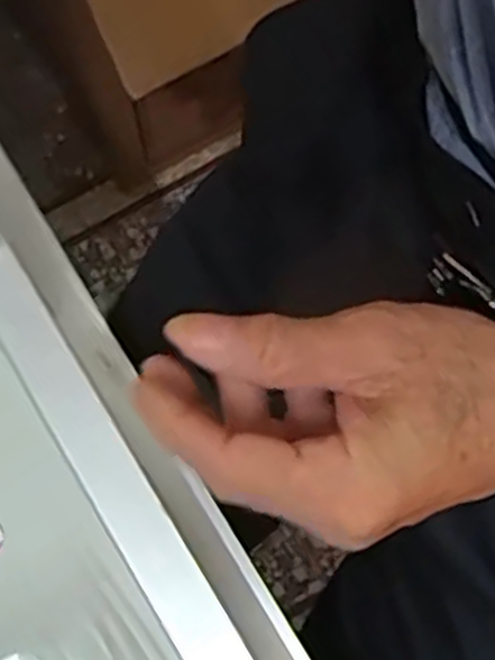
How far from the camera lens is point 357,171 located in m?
0.42

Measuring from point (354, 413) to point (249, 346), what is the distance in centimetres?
3.9

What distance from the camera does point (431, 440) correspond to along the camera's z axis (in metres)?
0.26

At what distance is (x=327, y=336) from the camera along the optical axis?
10.58 inches

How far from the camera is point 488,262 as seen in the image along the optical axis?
0.37 m

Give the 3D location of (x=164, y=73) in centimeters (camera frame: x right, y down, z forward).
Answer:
(-7.0, -21.1, 74.0)

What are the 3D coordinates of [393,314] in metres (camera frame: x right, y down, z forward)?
(0.046, -0.004, 0.269)

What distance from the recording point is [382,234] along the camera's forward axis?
0.41 metres

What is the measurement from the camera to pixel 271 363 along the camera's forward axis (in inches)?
10.52

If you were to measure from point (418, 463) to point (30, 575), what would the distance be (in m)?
0.17

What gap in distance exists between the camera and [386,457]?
9.86 inches

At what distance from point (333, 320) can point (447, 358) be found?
0.122ft

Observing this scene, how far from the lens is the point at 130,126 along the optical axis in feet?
3.79

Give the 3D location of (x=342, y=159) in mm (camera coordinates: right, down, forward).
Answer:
(46, -80, 422)

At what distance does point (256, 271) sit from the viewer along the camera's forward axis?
16.77 inches
